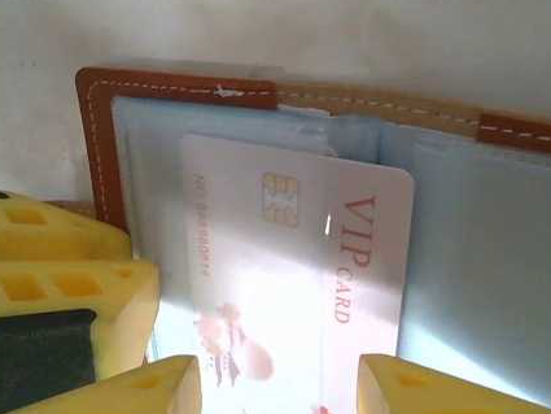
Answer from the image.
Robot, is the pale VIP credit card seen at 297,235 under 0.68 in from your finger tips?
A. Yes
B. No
B.
